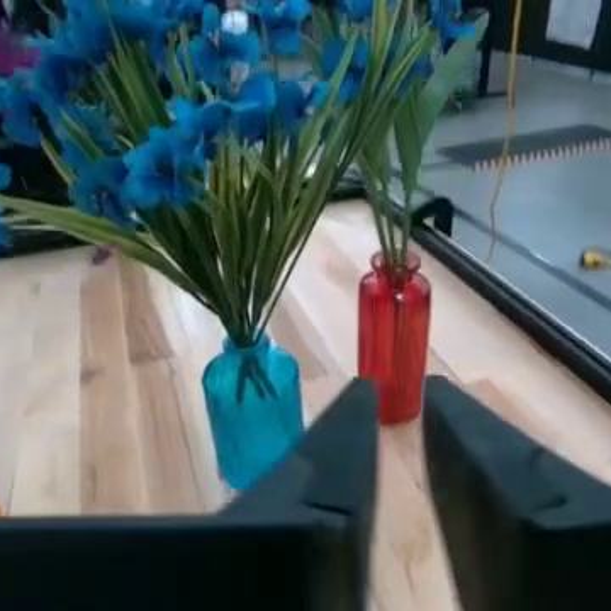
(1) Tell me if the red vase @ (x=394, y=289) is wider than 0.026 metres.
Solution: Yes
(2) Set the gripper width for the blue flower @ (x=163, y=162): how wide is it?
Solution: About 0.031 metres
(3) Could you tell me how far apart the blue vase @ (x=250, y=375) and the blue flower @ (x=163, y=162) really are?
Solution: About 0.157 metres
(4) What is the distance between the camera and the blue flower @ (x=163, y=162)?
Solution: About 0.229 metres
